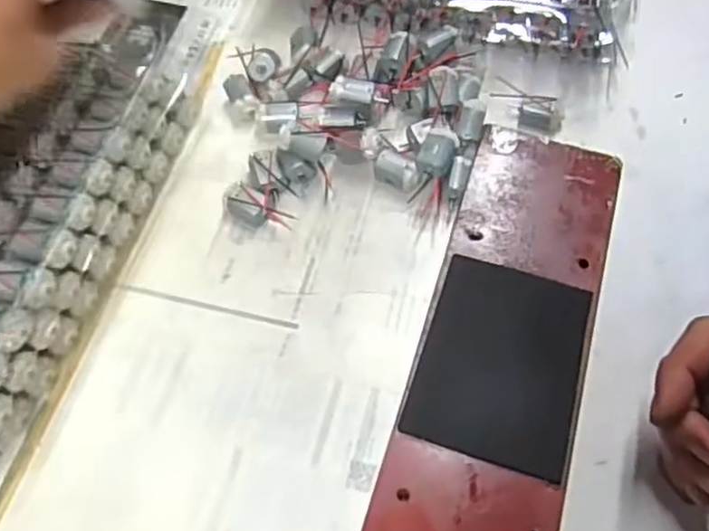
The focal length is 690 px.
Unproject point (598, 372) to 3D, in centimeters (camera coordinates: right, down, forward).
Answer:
(12.7, 5.5, 35.2)

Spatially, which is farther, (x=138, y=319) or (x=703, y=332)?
(x=138, y=319)

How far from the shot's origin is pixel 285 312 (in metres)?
0.386

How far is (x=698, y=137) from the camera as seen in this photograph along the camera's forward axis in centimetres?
42.0

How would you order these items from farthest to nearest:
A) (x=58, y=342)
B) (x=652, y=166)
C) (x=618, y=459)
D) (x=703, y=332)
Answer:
1. (x=652, y=166)
2. (x=58, y=342)
3. (x=618, y=459)
4. (x=703, y=332)

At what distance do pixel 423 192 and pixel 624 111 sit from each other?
15.2 centimetres

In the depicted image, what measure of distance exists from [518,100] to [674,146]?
103 mm

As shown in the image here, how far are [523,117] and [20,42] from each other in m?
0.282

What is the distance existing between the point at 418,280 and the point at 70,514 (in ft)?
0.687

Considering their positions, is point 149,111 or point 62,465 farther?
point 149,111

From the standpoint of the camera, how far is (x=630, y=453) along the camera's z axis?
0.340m

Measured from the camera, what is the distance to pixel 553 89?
444mm

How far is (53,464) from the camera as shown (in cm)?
35.7

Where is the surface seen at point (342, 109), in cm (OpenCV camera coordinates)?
(-0.7, -9.7, 42.2)

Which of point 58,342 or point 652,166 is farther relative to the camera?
point 652,166

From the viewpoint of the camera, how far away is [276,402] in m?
0.365

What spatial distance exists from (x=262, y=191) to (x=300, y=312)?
0.245 ft

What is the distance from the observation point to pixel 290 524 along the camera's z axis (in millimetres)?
339

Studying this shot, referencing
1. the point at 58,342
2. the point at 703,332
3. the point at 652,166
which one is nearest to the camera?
the point at 703,332

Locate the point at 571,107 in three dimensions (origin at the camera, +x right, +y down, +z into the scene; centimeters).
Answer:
(14.4, -10.5, 43.9)

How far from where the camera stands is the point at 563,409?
1.066 ft

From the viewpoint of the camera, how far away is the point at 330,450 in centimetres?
35.3
